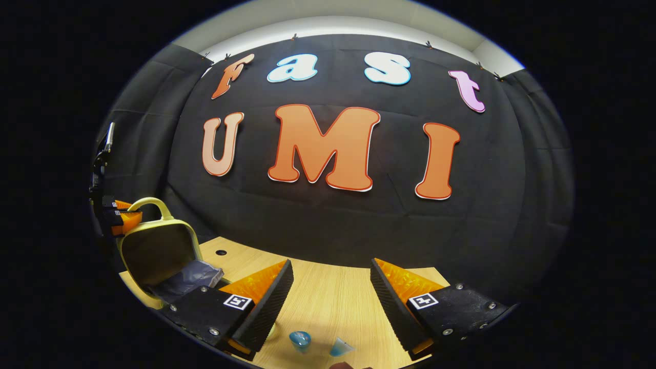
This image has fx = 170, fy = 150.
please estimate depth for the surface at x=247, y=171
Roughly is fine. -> 558 mm.
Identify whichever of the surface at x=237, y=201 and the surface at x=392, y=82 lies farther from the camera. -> The surface at x=237, y=201.
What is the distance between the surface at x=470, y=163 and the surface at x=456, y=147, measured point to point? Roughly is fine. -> 97 mm.
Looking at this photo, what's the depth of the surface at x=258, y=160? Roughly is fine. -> 545 mm.
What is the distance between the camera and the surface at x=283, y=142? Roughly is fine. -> 520 mm.
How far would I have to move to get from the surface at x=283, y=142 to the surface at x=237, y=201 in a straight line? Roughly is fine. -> 331 mm.
